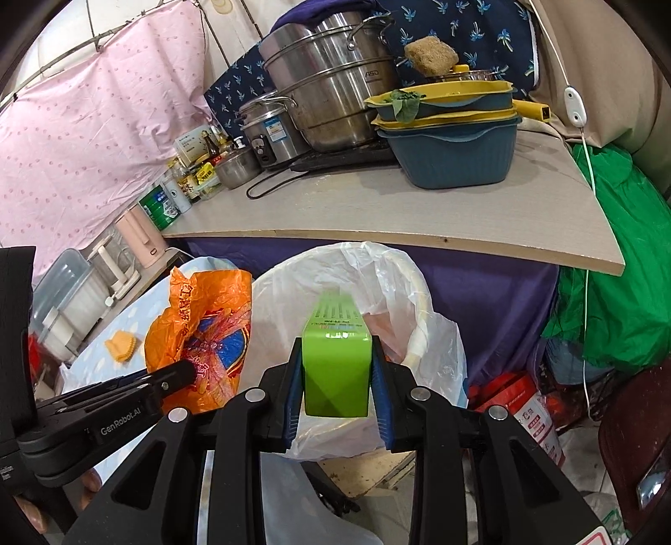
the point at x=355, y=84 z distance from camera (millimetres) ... 392
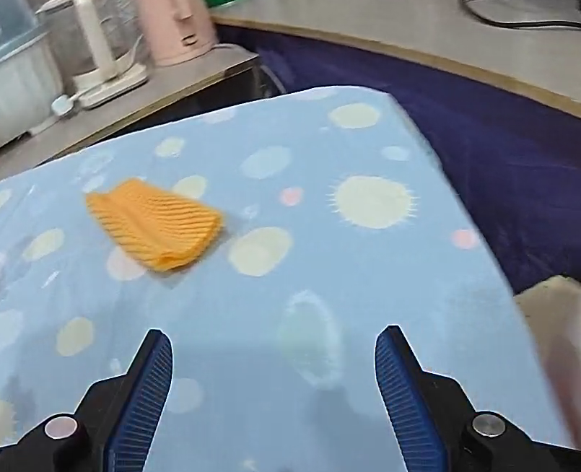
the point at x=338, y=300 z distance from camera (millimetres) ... 276
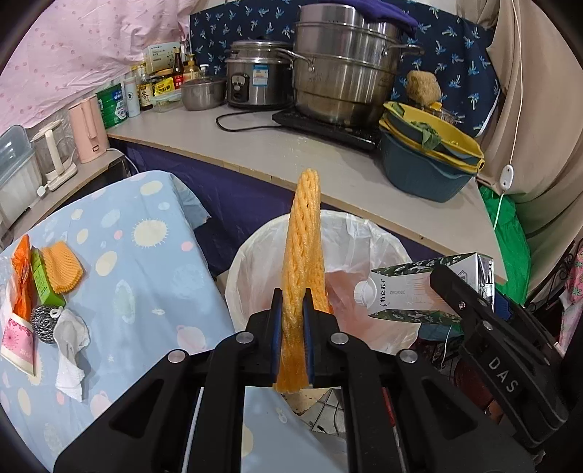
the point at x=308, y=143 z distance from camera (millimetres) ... 505
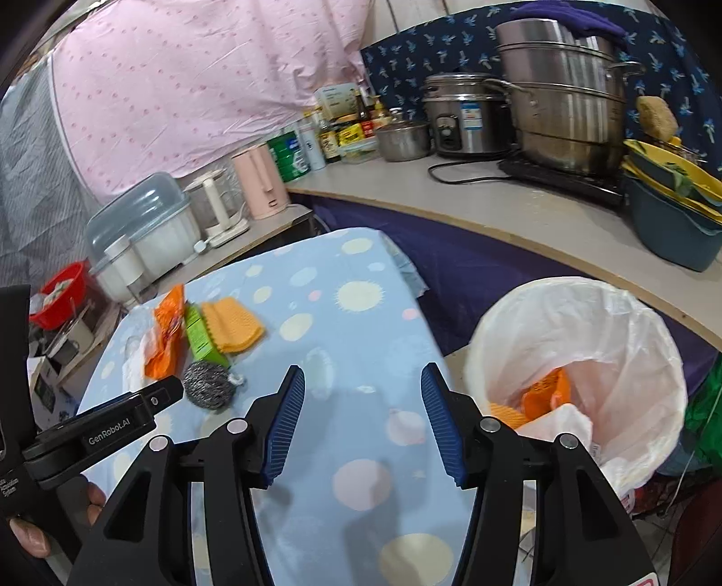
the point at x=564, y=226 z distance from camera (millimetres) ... 334
